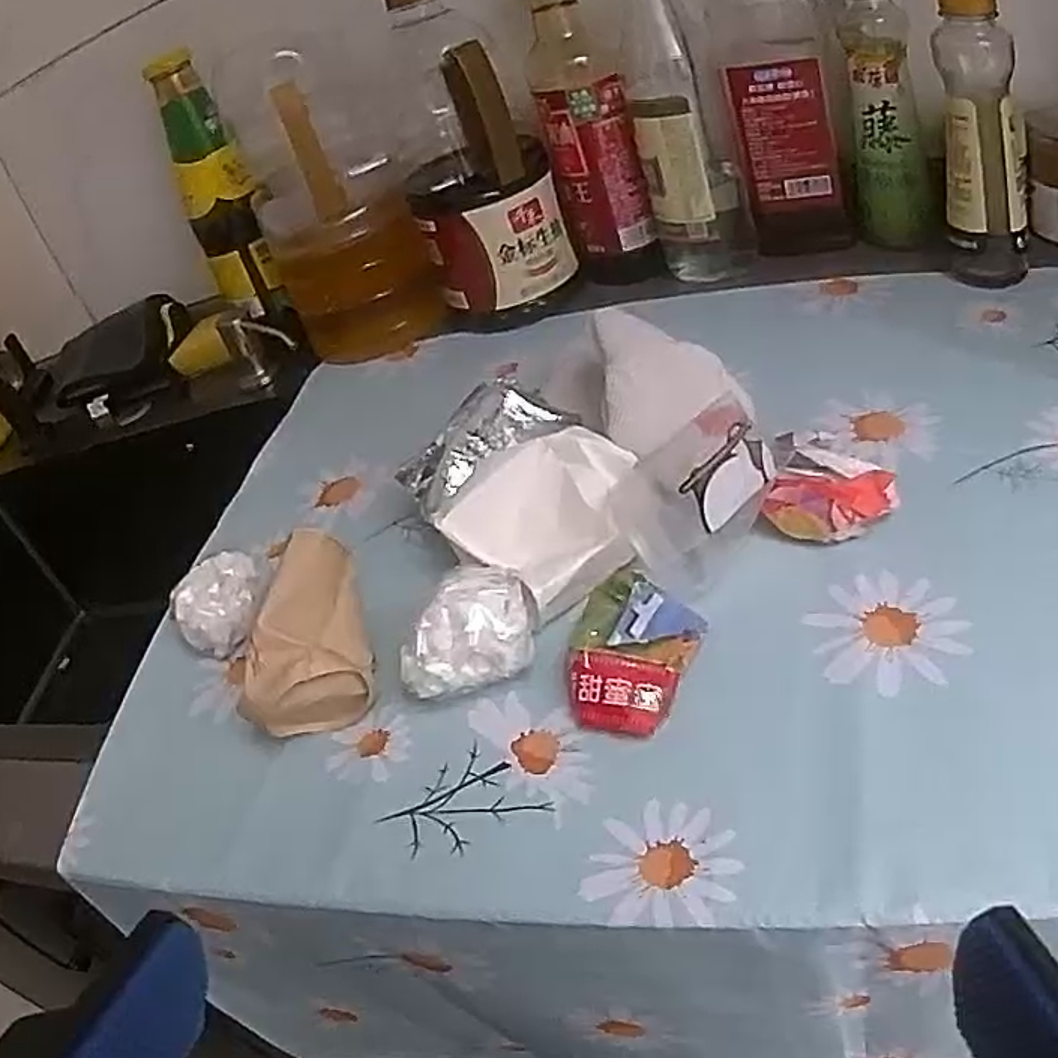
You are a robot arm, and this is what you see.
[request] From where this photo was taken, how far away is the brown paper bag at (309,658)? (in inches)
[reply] roughly 14.4 in
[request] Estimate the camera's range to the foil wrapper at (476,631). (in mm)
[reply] roughly 360 mm
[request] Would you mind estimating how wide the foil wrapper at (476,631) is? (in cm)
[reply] roughly 4.9 cm
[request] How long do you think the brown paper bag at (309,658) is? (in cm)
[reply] roughly 9.1 cm
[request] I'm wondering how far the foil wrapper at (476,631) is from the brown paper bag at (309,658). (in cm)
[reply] roughly 7.1 cm
